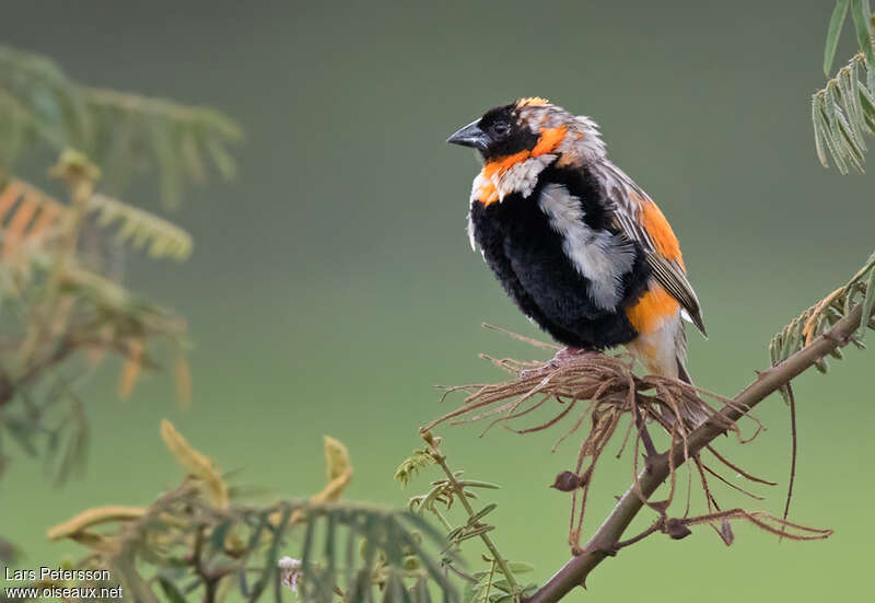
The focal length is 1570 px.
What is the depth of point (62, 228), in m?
0.232
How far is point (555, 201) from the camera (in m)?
0.439
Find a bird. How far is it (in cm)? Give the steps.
Pixel: (576, 236)
Edge pixels: (485, 114), (684, 381)
Size in pixels = sqrt((684 - 485)**2 + (381 - 114)**2) = 333 px
Actual size ~ 9.5 cm
Distance = focal length * actual size / size in pixels = 1570 * 9.5 / 333 = 44.8 cm
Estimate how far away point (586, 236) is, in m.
0.438
